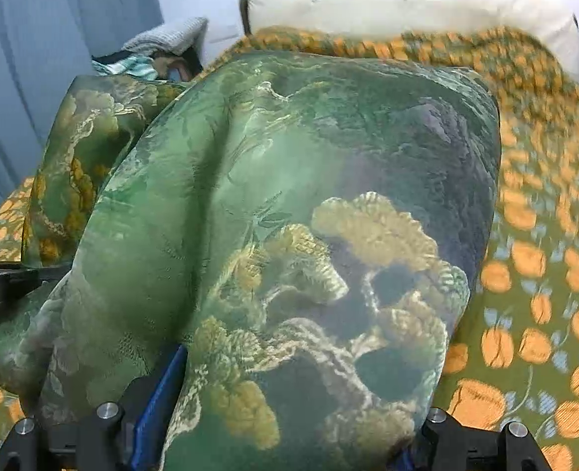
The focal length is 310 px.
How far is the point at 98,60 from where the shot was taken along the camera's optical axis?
4.646 ft

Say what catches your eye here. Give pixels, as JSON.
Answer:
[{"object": "white pillow", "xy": [391, 9]}]

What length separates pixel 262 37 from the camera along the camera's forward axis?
4.023 feet

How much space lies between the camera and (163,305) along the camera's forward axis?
10.9cm

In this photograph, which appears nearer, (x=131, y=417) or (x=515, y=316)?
(x=131, y=417)

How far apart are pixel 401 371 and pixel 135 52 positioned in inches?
88.14

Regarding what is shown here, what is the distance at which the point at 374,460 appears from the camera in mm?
66

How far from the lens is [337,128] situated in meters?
0.11

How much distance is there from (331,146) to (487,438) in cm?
11.2

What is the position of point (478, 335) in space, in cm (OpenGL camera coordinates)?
(16.0, -7.7, -21.1)

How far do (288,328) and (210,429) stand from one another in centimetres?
3.8

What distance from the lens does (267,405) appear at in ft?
0.24

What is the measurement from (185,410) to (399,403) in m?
0.07

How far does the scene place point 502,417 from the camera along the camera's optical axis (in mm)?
154

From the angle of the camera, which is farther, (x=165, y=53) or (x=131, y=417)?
(x=165, y=53)

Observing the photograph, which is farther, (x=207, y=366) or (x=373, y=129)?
(x=373, y=129)

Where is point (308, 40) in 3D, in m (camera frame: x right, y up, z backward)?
(0.086, 0.754, -1.009)

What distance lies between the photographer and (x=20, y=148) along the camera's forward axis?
1.16 m
